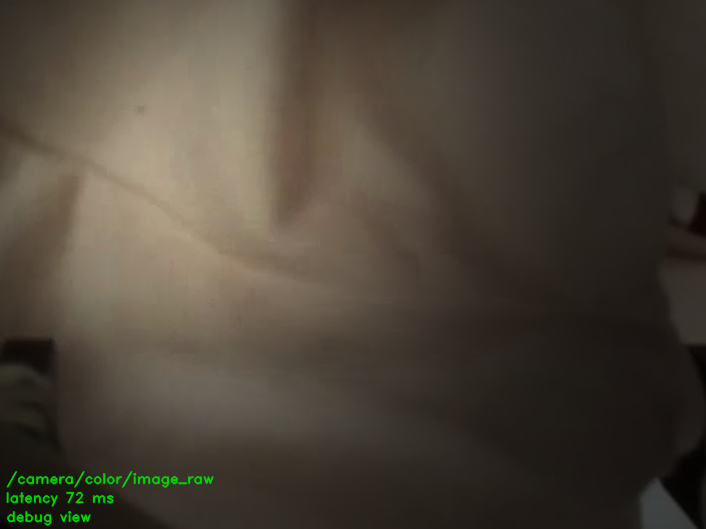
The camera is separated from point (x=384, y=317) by 147mm.
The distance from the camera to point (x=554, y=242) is 153mm.
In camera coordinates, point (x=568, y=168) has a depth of 154mm.
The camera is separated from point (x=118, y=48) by 140mm.
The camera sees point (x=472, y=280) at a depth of 151mm.
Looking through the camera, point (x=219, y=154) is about 142mm away.
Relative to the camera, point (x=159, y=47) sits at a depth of 140mm.
